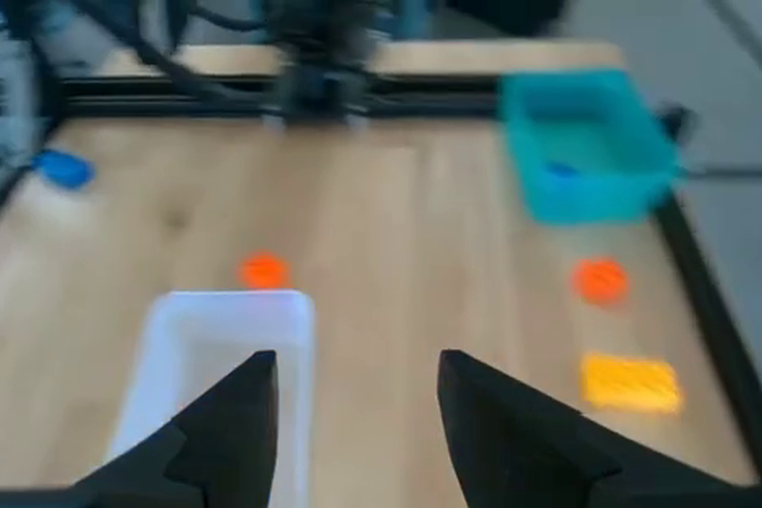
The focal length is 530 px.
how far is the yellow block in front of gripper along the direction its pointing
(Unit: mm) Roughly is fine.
approximately 253 millimetres
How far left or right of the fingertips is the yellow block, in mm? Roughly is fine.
right 227 millimetres
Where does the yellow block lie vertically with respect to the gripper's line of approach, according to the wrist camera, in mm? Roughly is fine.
down 152 millimetres
